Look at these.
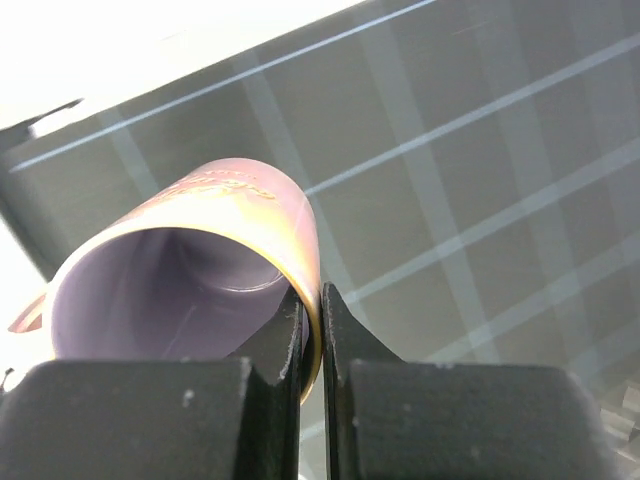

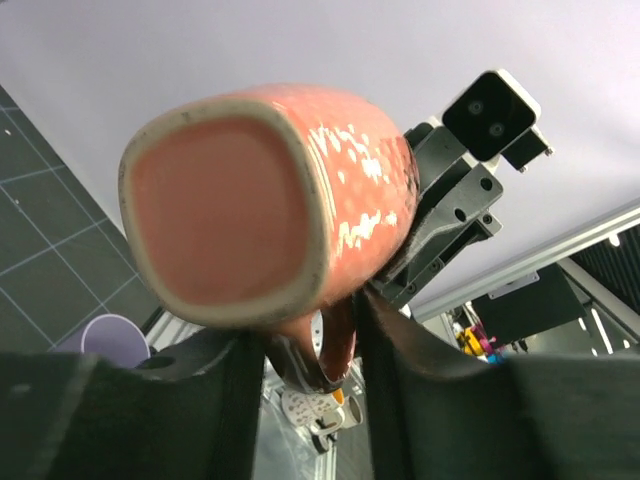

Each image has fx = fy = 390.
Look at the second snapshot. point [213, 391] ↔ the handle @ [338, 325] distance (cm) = 6.5
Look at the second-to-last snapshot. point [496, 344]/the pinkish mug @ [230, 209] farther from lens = point [496, 344]
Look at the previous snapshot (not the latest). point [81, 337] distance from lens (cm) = 13.5
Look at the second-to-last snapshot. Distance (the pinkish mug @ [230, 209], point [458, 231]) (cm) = 29.1
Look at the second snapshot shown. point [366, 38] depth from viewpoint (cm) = 62.0
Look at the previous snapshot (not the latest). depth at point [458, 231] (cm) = 37.2
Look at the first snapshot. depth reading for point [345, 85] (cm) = 32.3
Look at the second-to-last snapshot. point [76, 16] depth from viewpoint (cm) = 26.7
